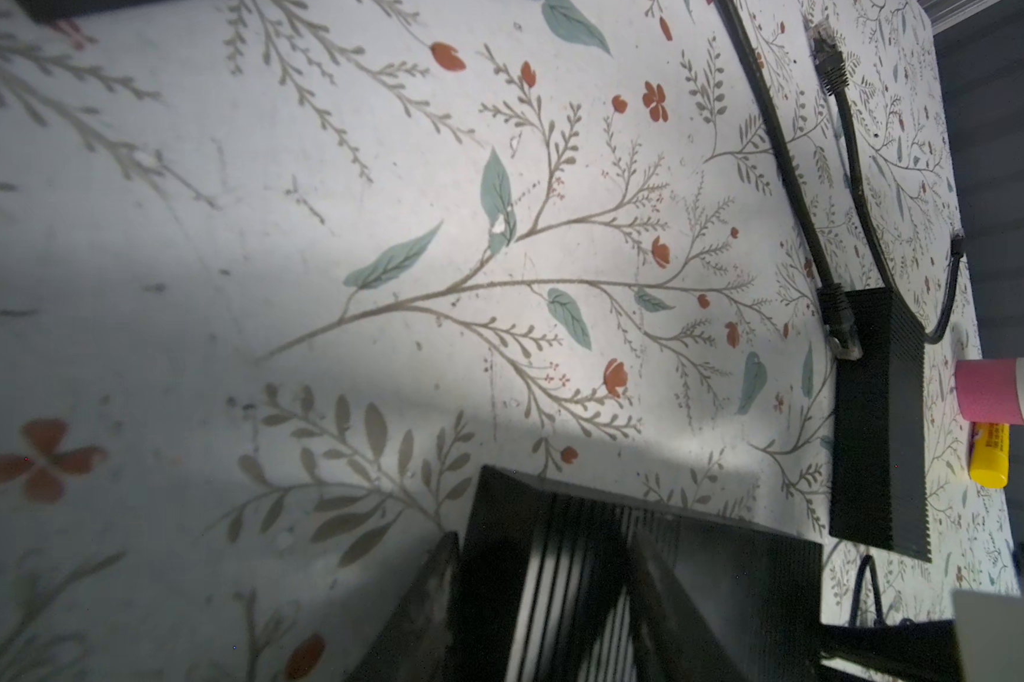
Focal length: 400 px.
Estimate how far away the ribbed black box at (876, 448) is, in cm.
21.1
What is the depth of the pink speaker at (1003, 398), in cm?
36.9
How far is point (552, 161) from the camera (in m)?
0.131
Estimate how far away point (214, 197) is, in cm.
7.9
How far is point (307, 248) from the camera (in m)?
0.088
